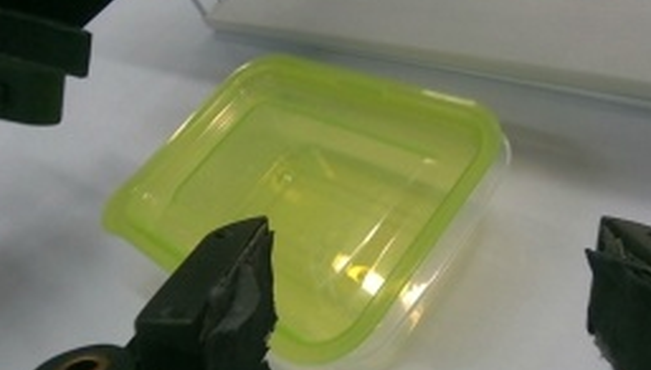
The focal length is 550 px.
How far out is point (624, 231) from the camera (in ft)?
0.294

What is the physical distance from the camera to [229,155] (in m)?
0.267

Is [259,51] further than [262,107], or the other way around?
[259,51]

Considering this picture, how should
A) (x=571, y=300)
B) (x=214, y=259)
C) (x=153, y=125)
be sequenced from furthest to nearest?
1. (x=153, y=125)
2. (x=571, y=300)
3. (x=214, y=259)

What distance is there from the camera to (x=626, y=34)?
233 mm

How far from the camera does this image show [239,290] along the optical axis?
0.283ft

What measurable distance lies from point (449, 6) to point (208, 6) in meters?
0.220

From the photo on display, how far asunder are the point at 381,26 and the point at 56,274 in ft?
0.752

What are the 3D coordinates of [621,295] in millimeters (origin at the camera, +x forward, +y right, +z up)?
(86, 49, -18)

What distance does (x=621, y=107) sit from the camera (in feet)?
0.737

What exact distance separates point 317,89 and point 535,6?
11.7cm

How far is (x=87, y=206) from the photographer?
0.351 metres

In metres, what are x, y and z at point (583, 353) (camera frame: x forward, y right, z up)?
(0.171, 0.086, -0.056)

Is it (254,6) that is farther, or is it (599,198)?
(254,6)

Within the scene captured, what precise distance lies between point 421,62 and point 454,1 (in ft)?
0.131

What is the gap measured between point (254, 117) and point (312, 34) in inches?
3.72

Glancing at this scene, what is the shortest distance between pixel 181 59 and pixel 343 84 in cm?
21.1

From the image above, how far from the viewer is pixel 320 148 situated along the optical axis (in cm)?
26.4

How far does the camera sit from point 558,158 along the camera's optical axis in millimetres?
224

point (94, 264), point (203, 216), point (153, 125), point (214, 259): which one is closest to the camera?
point (214, 259)

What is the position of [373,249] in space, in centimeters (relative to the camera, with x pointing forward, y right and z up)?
(22.6, 2.0, -2.7)

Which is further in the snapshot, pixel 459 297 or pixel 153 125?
pixel 153 125

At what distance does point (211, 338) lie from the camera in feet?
0.237
